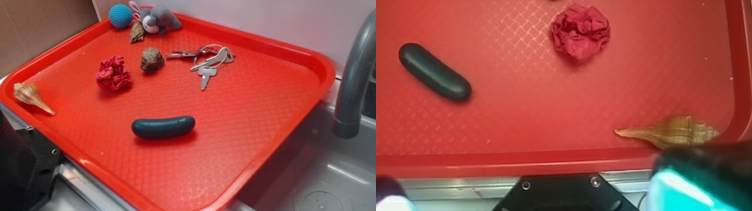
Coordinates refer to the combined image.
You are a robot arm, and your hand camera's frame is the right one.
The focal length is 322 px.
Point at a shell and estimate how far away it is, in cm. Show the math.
Location: (673, 130)
Endpoints: (631, 138), (712, 126)
Apparent size = √((712 - 631)² + (138 - 126)²) = 82 px
True size ≈ 6.8 cm
Depth = focal length × true size / apparent size = 322 × 6.8 / 82 = 26.7 cm
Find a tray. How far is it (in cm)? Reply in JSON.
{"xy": [533, 160], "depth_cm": 27.4}
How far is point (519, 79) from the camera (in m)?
0.292
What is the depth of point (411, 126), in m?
0.286
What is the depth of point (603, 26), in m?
0.260
